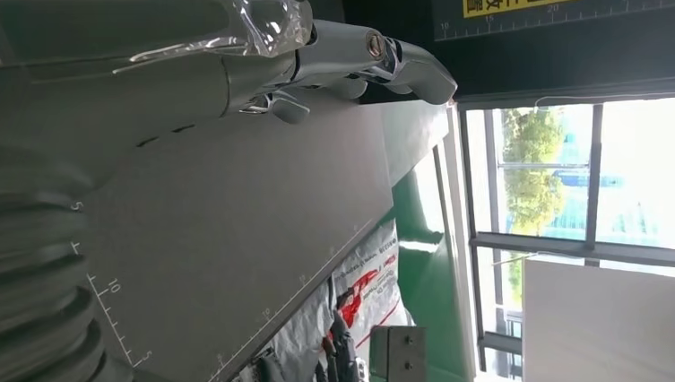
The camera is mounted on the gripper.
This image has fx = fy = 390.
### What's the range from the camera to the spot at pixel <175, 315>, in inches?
About 8.2 in.

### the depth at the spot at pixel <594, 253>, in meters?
About 1.363 m.

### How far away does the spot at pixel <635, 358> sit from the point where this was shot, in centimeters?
The spot at pixel <635, 358> sits about 135.4 cm away.

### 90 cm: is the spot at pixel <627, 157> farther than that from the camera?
Yes.

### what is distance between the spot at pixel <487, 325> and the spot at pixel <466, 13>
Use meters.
The distance is about 1.795 m.

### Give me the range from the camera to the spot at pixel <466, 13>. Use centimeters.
I'd estimate 27.7 cm.

